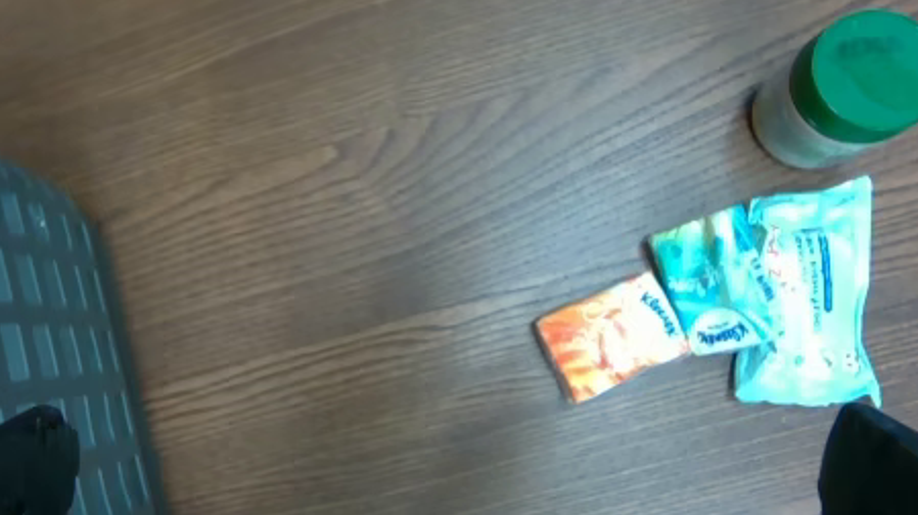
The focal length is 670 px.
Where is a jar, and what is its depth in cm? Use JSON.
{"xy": [863, 88], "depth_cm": 33.2}
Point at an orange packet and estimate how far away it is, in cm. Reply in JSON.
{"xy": [614, 334], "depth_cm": 37.4}
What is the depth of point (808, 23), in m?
0.425
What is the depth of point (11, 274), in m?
0.307
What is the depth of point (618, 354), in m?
0.372
